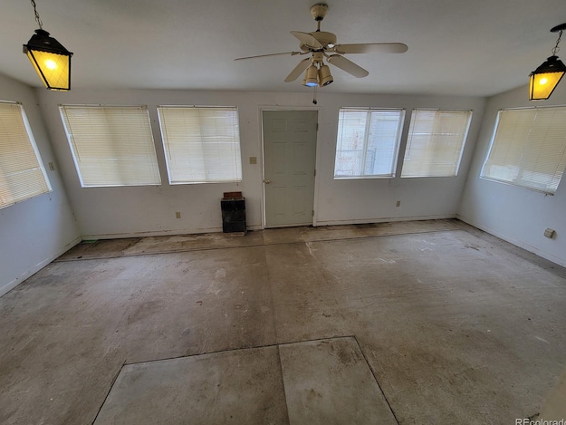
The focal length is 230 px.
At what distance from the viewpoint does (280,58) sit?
2.53 meters

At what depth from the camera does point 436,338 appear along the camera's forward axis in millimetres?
2026

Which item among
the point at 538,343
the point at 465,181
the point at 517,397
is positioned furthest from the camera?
the point at 465,181

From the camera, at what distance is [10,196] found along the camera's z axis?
2.72 metres

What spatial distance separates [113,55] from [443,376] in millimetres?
4159

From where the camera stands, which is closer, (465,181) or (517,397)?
(517,397)

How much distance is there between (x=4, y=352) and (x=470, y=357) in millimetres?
3849

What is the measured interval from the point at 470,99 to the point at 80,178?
6600mm

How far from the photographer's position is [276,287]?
2692 mm

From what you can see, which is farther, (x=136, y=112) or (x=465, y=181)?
(x=465, y=181)

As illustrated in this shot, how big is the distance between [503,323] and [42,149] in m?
5.82

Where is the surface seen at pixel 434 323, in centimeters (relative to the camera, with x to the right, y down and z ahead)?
(144, 106, 217)

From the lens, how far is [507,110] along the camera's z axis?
368 centimetres

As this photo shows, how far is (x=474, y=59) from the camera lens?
2569mm

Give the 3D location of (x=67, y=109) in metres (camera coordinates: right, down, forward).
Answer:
(-3.05, -1.46, 3.28)

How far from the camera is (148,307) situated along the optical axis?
241 centimetres

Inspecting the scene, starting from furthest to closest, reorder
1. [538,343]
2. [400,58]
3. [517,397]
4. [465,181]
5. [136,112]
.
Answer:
[465,181], [136,112], [400,58], [538,343], [517,397]

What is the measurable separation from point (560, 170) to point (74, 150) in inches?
270

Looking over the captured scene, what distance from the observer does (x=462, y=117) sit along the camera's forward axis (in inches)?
162

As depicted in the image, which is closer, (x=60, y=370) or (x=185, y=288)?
(x=60, y=370)

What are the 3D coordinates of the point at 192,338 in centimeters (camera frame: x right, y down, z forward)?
(-80, 112, 205)

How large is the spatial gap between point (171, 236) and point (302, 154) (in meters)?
2.69

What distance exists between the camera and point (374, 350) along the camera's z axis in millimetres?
1921
